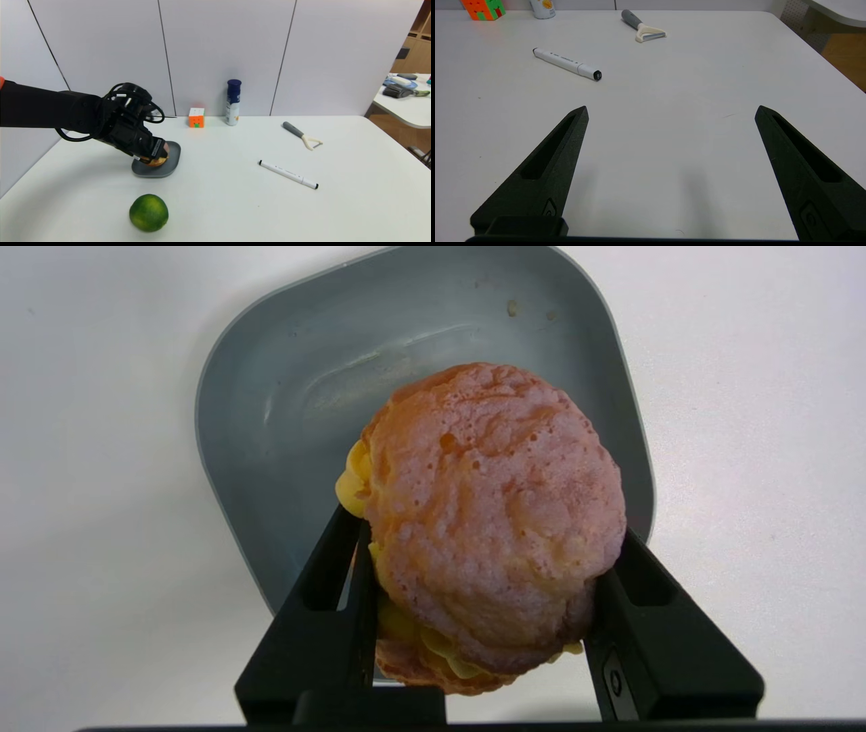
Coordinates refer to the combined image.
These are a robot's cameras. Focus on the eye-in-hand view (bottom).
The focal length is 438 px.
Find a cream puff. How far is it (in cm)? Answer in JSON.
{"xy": [501, 469], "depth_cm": 9.1}
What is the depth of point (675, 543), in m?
0.173
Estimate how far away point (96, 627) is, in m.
0.168
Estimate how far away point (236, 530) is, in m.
0.147
